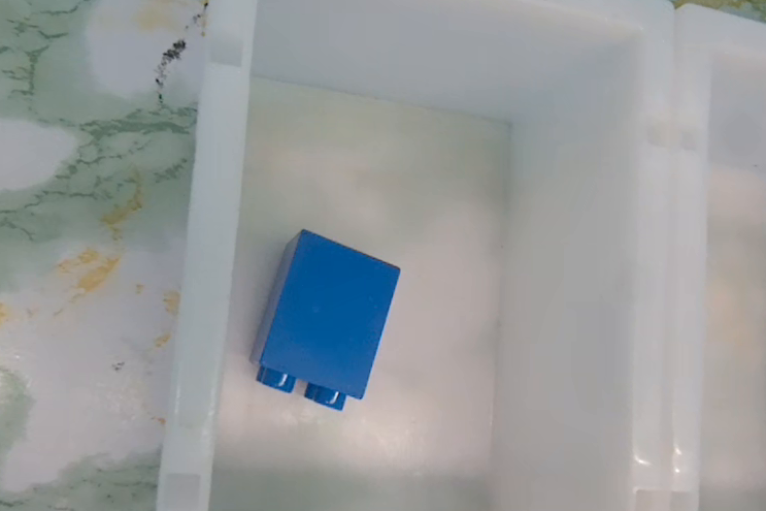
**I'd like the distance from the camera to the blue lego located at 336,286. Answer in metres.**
0.20 metres

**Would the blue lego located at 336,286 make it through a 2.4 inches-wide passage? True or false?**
true

